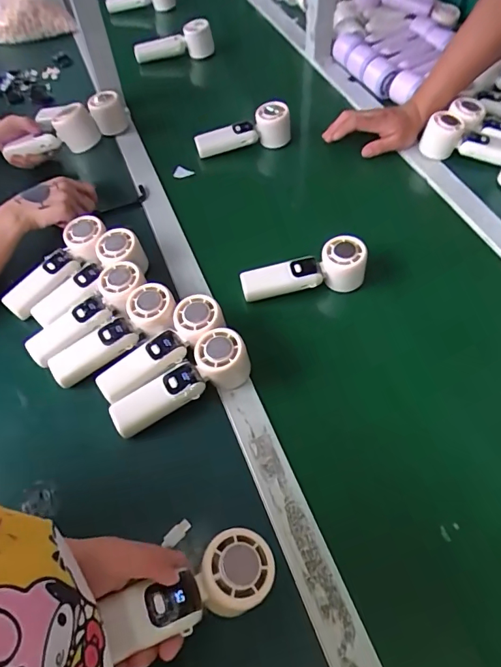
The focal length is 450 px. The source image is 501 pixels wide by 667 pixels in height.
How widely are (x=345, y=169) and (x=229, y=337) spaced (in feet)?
1.66

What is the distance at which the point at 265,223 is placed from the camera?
1.07 meters

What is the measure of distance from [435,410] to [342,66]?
2.366 ft

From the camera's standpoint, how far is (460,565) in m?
0.63

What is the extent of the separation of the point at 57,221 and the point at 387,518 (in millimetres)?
648

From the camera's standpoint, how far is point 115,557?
1.084 ft

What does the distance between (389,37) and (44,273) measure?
81.9cm

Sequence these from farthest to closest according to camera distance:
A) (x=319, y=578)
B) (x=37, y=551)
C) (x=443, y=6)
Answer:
(x=443, y=6), (x=319, y=578), (x=37, y=551)

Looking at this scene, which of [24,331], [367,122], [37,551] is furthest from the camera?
[367,122]

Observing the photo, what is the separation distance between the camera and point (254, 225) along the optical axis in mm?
1072

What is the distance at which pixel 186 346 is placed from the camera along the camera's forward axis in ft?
1.75

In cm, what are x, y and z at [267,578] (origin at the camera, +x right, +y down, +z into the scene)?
(1.3, 19.1, 34.8)

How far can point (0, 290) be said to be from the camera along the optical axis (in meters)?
0.59

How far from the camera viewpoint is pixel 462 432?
632mm

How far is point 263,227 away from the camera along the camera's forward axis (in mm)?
1087

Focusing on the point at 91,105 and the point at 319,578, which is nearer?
the point at 319,578

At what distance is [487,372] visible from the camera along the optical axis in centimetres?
60.7

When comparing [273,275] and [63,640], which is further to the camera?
[273,275]

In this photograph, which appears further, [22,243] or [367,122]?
[367,122]

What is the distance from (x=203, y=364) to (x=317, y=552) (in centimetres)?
22.1

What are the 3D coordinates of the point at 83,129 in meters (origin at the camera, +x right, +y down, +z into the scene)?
(-0.275, -0.335, 0.734)

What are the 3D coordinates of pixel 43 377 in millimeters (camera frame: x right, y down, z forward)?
(-255, 54, 551)

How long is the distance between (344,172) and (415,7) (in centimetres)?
40.7
